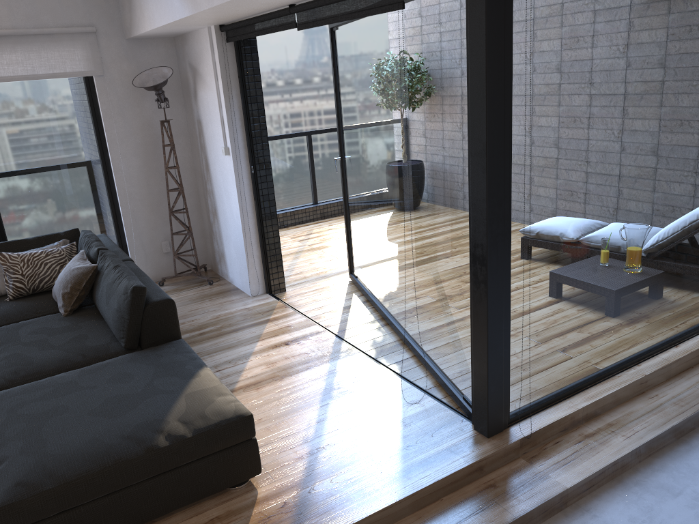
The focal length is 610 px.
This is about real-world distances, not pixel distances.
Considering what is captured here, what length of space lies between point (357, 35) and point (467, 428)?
258 centimetres

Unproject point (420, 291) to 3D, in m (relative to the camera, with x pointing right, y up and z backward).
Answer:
(0.41, -0.12, -3.51)

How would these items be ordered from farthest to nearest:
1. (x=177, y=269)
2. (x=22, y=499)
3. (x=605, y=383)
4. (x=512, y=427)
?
1. (x=177, y=269)
2. (x=605, y=383)
3. (x=512, y=427)
4. (x=22, y=499)

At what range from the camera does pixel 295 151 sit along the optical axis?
280 inches

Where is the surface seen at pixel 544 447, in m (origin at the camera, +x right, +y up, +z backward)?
(0.93, -0.85, -2.90)

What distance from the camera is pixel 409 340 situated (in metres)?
3.84

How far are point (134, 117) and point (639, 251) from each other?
3990 millimetres

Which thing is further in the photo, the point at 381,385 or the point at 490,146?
the point at 381,385

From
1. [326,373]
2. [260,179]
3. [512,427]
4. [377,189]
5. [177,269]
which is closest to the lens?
[512,427]

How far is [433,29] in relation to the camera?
2.79 meters

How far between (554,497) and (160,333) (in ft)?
7.01

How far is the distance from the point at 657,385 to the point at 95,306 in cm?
343

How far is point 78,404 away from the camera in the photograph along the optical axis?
267 cm

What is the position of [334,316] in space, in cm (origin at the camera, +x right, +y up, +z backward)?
(-11, -33, -448)

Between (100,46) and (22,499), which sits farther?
(100,46)

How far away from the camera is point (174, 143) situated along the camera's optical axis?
5274 millimetres

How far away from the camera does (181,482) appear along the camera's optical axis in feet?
8.04

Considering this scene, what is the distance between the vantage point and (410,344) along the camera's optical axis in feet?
12.5

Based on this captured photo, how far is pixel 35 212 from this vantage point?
193 inches

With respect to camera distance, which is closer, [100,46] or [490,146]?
[490,146]

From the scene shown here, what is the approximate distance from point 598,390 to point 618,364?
28cm

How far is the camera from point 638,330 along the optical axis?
11.1 feet

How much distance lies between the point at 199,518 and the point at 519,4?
2.43 meters
